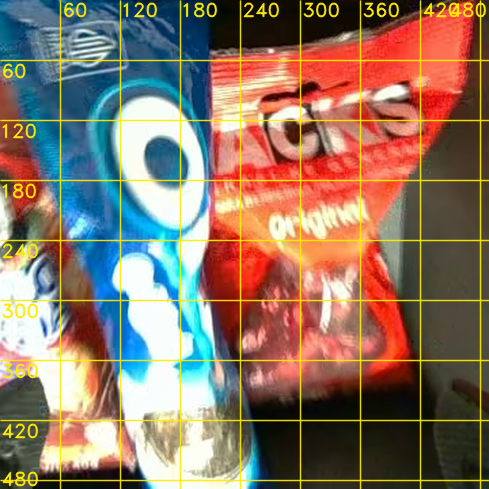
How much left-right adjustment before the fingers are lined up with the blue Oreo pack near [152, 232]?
left 1.8 cm

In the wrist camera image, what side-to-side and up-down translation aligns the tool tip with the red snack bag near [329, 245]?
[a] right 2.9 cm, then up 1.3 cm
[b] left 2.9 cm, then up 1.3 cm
[a]

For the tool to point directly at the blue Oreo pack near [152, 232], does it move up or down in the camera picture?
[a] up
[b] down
[a]

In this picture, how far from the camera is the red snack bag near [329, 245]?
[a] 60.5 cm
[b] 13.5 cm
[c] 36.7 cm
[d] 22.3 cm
[b]

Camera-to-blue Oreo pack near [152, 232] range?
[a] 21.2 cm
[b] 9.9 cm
[b]

